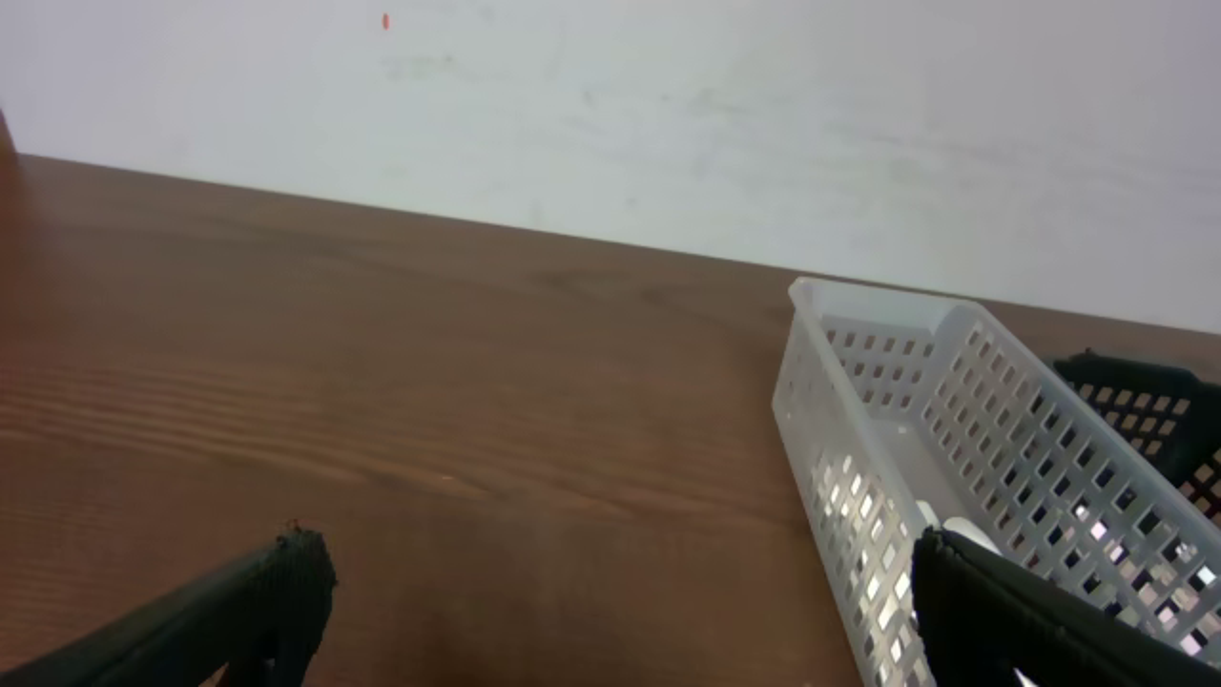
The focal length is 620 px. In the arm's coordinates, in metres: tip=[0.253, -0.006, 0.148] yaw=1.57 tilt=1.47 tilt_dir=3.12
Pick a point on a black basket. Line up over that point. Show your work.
Black basket: at (1151, 399)
Going straight down, the gripper lands: below the picture
Gap right in the picture ≈ 0.339 m
Gap up in the picture ≈ 0.230 m
Picture right, in the arm's axes = (cos(yaw), sin(yaw)) = (cos(1.57), sin(1.57)) = (0.001, 1.000)
Picture up, in the arm's axes = (-sin(yaw), cos(yaw)) = (-1.000, 0.001)
Move = gap right × picture right + gap up × picture up = 0.339 × (0.001, 1.000) + 0.230 × (-1.000, 0.001) = (-0.230, 0.339) m
Target = tip + move = (0.253, -0.006) + (-0.230, 0.339) = (0.023, 0.333) m
Distance to move = √((-0.230)² + 0.339²) = 0.410 m
Lined up before moving (within 0.02 m)? 0.410 ≥ 0.02, so no
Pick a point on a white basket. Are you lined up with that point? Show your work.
White basket: at (926, 416)
Going straight down, the gripper lands: below the picture
Gap right in the picture ≈ 0.241 m
Gap up in the picture ≈ 0.268 m
Picture right, in the arm's axes = (cos(yaw), sin(yaw)) = (cos(1.57), sin(1.57)) = (0.001, 1.000)
Picture up, in the arm's axes = (-sin(yaw), cos(yaw)) = (-1.000, 0.001)
Move = gap right × picture right + gap up × picture up = 0.241 × (0.001, 1.000) + 0.268 × (-1.000, 0.001) = (-0.268, 0.241) m
Target = tip + move = (0.253, -0.006) + (-0.268, 0.241) = (-0.015, 0.235) m
Distance to move = √((-0.268)² + 0.241²) = 0.360 m
Lined up (within 0.02 m)? 0.360 ≥ 0.02, so no
